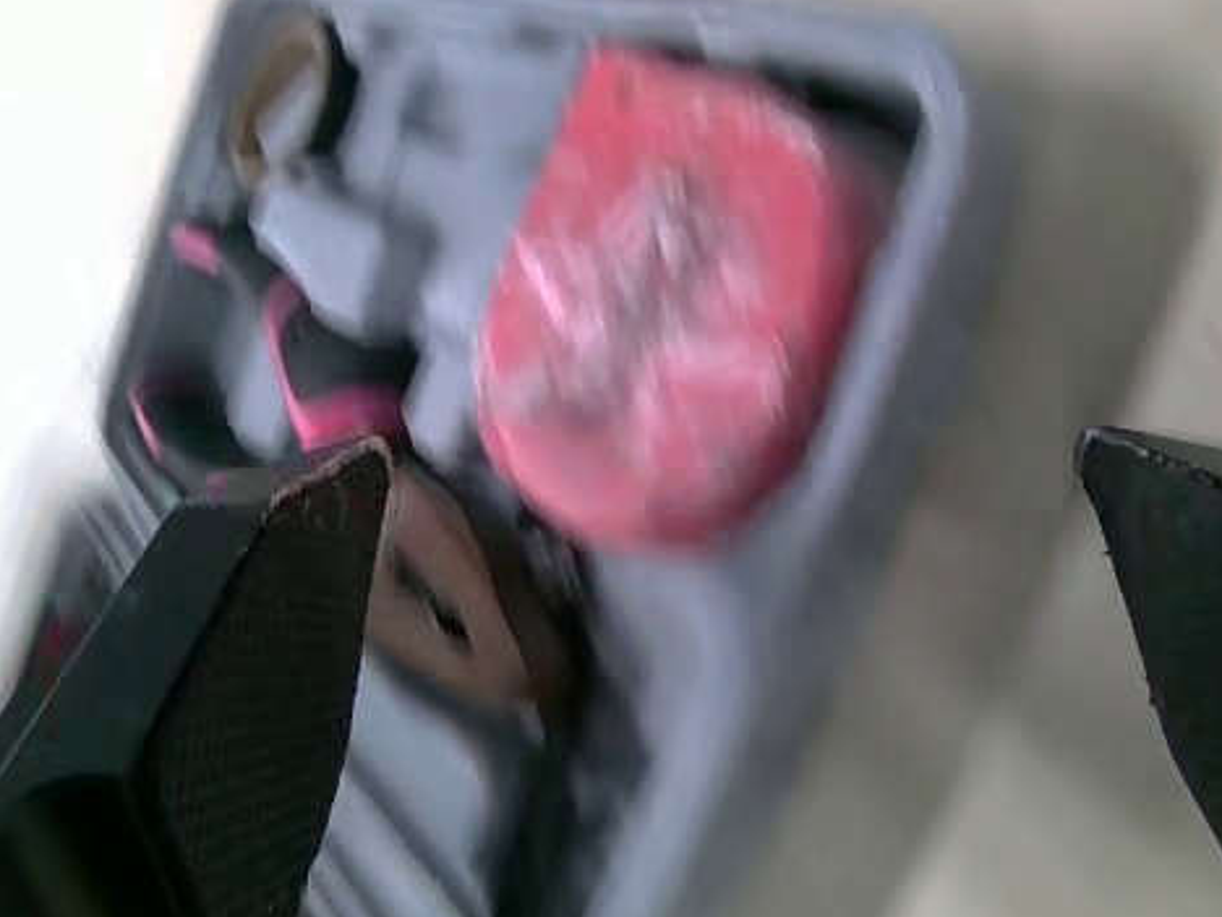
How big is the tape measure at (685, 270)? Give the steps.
Real size ≈ 5.6 cm
Opposite edges: (582, 540), (757, 84)
Apparent size = √((757 − 582)² + (540 − 84)²) = 488 px
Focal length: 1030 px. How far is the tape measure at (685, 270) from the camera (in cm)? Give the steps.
Depth = focal length × real size / apparent size = 1030 × 5.6 / 488 = 11.8 cm
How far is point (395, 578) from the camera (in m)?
0.157
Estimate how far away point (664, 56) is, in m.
0.133
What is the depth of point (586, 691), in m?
0.136
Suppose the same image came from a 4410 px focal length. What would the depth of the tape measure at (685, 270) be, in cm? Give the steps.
Depth = focal length × real size / apparent size = 4410 × 5.6 / 488 = 50.6 cm
